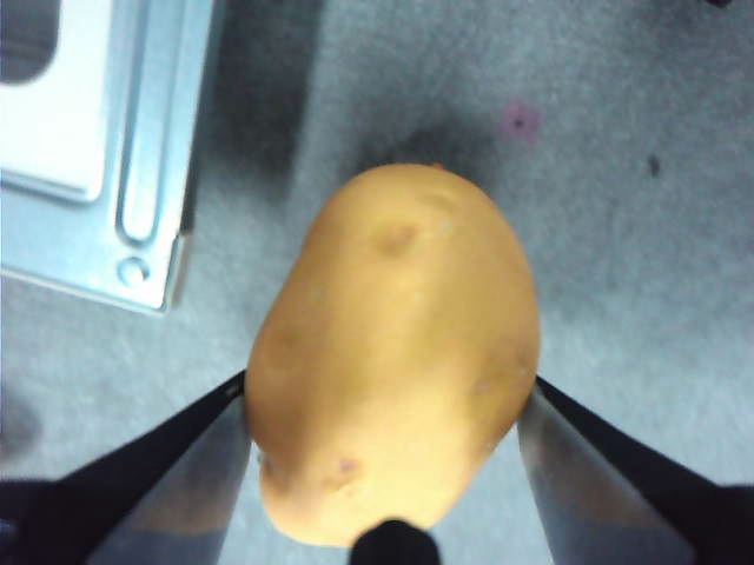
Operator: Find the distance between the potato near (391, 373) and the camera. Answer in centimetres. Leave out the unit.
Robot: 9.3
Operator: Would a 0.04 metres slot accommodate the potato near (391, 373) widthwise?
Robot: no
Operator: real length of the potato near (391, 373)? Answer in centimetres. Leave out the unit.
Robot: 8.1
